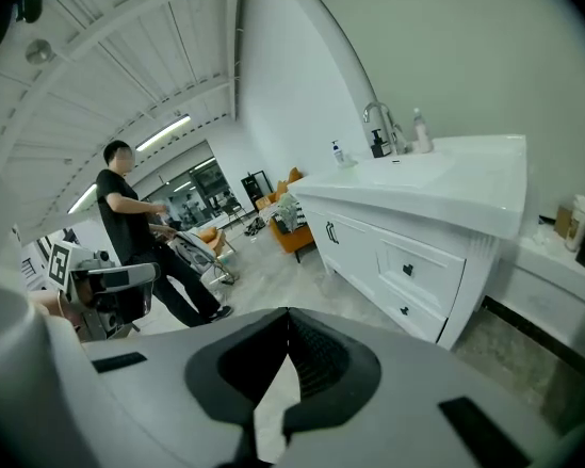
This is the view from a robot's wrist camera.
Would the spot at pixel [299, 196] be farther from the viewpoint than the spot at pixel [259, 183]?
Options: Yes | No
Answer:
No
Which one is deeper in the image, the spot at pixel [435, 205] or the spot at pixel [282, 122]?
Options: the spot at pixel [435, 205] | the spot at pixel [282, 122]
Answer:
the spot at pixel [282, 122]
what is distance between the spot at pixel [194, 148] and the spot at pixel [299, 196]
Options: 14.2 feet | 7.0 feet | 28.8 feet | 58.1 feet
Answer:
14.2 feet
